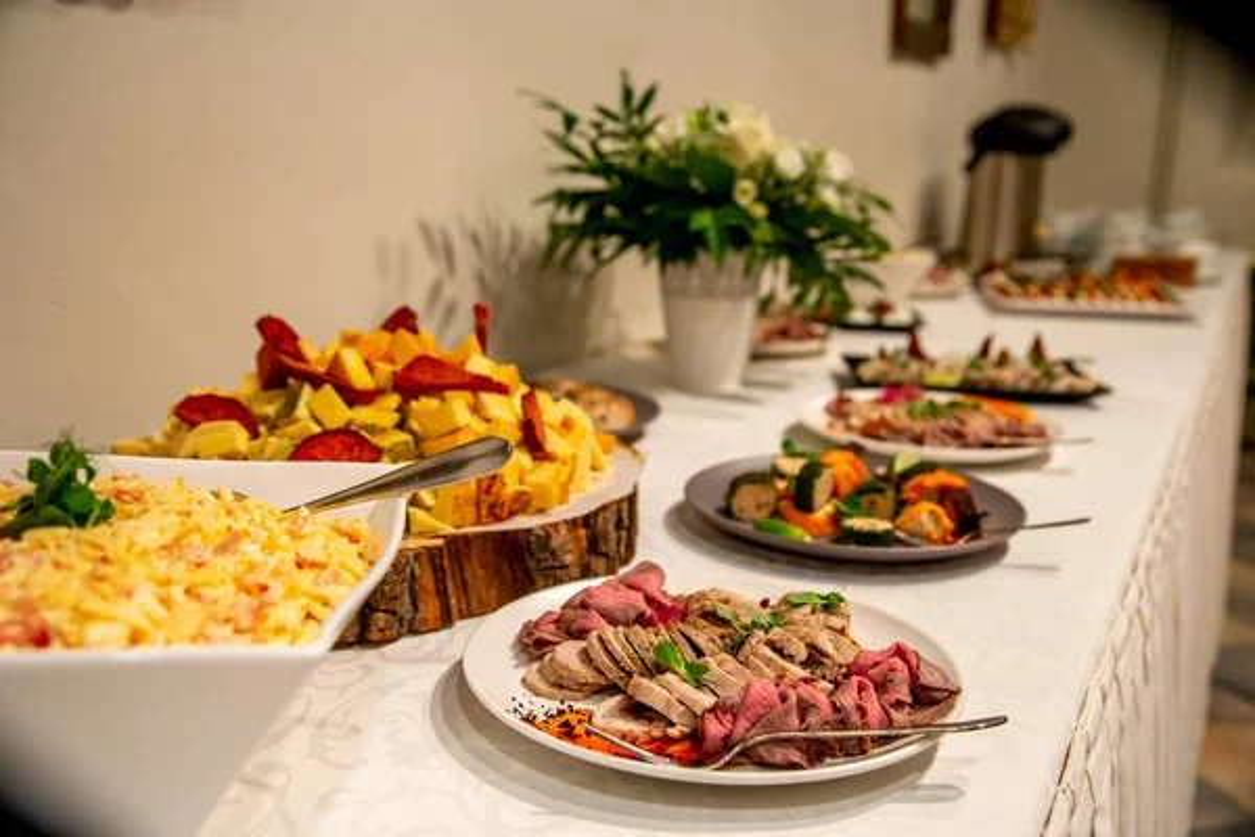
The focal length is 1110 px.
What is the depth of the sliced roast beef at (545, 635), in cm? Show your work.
Edges: (515, 642), (562, 619)
True size ≈ 3.6 cm
Apparent size = √((562 − 515)² + (642 − 619)²) = 52 px
Distance from the camera = focal length × true size / apparent size = 1110 × 3.6 / 52 = 76.8 cm
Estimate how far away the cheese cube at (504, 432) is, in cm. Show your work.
Edges: (486, 424), (522, 439)
True size ≈ 3.4 cm
Apparent size = √((522 − 486)² + (439 − 424)²) = 39 px
Distance from the camera = focal length × true size / apparent size = 1110 × 3.4 / 39 = 96.8 cm
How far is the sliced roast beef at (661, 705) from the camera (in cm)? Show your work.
Edges: (629, 682), (695, 723)
True size ≈ 4.6 cm
Apparent size = √((695 − 629)² + (723 − 682)²) = 78 px
Distance from the camera = focal length × true size / apparent size = 1110 × 4.6 / 78 = 65.5 cm
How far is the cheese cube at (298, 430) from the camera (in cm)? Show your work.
Edges: (273, 433), (323, 429)
True size ≈ 4.2 cm
Apparent size = √((323 − 273)² + (433 − 429)²) = 50 px
Distance from the camera = focal length × true size / apparent size = 1110 × 4.2 / 50 = 93.2 cm
